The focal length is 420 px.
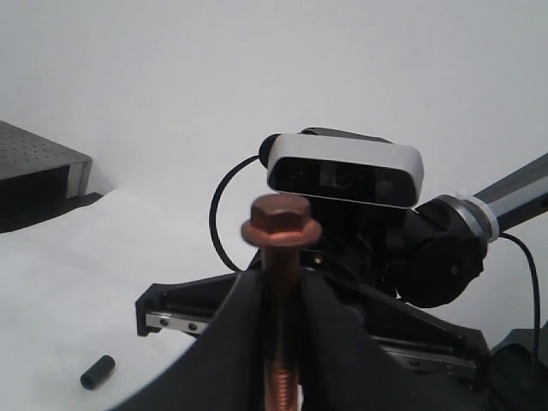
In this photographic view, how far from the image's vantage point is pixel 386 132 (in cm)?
72.4

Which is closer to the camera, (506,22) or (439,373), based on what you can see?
(439,373)

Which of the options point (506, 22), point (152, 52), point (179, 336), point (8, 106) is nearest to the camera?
point (179, 336)

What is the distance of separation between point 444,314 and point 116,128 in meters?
0.705

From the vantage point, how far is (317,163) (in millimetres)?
204

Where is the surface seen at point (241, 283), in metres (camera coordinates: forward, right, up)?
(0.106, -0.008, -0.024)

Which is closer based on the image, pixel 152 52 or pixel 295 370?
pixel 295 370

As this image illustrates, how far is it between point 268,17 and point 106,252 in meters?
0.466

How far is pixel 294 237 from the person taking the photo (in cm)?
9.6

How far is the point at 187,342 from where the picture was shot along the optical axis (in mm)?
524

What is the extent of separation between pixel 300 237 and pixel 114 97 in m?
0.812

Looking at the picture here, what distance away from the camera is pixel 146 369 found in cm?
46.1

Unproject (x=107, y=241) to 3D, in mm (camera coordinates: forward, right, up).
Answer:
(685, -269, -86)

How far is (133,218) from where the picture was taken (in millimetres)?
784

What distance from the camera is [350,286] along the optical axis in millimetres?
205

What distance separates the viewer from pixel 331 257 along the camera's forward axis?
21.9cm

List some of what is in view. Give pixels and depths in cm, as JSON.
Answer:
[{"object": "bolt", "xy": [280, 258], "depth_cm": 9.8}]

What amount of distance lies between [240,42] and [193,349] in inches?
28.52
